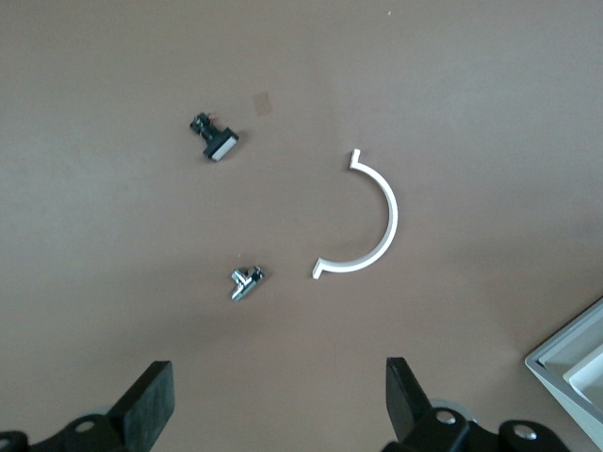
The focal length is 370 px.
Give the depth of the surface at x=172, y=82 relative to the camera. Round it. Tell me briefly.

The surface at x=172, y=82 sits about 52 centimeters away.

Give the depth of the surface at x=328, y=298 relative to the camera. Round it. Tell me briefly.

The surface at x=328, y=298 sits about 56 centimeters away.

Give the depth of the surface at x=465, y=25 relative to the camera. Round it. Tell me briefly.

The surface at x=465, y=25 sits about 51 centimeters away.

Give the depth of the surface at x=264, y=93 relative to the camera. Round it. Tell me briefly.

The surface at x=264, y=93 sits about 52 centimeters away.

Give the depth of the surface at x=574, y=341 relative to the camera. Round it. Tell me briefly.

The surface at x=574, y=341 sits about 55 centimeters away.

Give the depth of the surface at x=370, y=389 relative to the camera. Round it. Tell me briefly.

The surface at x=370, y=389 sits about 58 centimeters away.

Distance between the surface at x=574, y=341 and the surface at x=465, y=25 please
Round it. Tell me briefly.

Around 49 centimeters.

